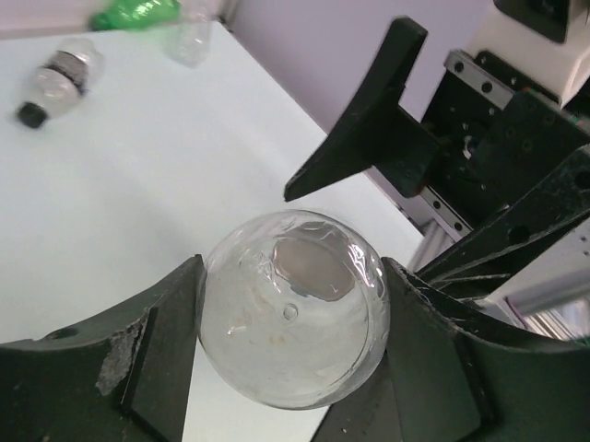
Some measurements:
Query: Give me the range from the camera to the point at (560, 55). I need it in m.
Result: 0.163
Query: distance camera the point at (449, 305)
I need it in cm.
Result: 9.4
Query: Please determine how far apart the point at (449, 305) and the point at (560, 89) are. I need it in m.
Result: 0.141
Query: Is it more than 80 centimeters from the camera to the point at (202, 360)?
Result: nope
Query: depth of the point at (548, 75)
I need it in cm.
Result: 16.9
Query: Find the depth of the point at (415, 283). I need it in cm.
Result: 11.2
